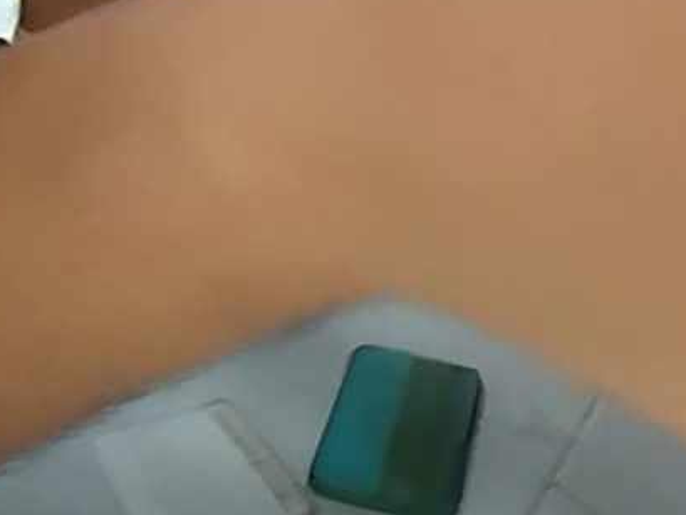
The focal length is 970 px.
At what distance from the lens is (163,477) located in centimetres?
49.0

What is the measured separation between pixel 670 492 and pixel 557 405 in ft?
0.283

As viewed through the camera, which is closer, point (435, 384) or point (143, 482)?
point (143, 482)

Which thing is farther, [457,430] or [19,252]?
[457,430]

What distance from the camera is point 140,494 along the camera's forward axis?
473 mm

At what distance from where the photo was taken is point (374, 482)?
0.487 m

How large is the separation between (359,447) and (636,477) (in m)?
0.147

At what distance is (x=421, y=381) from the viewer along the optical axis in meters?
0.560

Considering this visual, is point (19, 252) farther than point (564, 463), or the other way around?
point (564, 463)

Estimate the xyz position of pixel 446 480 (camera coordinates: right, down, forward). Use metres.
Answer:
(0.054, 0.115, 0.503)

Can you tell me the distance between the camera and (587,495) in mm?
500

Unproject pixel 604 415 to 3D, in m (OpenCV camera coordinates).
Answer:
(0.149, 0.090, 0.551)

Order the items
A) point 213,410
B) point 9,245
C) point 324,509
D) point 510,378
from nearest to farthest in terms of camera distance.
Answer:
point 9,245
point 324,509
point 213,410
point 510,378

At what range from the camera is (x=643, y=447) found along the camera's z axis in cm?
52.8

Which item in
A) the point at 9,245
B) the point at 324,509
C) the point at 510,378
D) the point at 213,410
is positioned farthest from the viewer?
the point at 510,378

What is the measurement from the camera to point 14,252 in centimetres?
32.4

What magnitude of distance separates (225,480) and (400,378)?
0.387ft

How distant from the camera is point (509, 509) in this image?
0.487 m

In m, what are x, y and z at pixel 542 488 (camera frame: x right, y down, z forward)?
(0.103, 0.120, 0.501)

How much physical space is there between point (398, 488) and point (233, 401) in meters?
0.107

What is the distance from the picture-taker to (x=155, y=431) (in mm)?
515

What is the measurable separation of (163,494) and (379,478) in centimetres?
10.7
